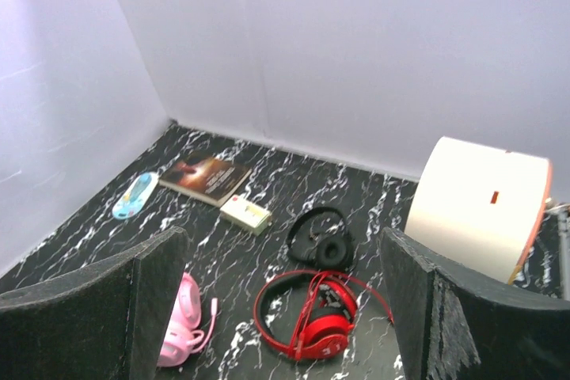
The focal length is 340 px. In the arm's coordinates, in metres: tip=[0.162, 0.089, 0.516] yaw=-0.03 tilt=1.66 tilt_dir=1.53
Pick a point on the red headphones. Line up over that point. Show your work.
Red headphones: pixel (325, 322)
Spot straight below the gripper: below the picture
Offset right in the picture ≈ 0.011 m
Offset up in the picture ≈ 0.151 m
Picture right, in the arm's axes = (cos(yaw), sin(yaw)) = (cos(-0.03), sin(-0.03)) = (1.000, -0.030)
Picture up, in the arm's axes = (-sin(yaw), cos(yaw)) = (0.030, 1.000)
Move = offset right × picture right + offset up × picture up = 0.011 × (1.000, -0.030) + 0.151 × (0.030, 1.000) = (0.016, 0.151) m
Goal = tip + move = (0.162, 0.089) + (0.016, 0.151) = (0.178, 0.240) m
Length of the move = √(0.016² + 0.151²) = 0.152 m
Lined up already (within 0.02 m)? 0.152 ≥ 0.02, so no
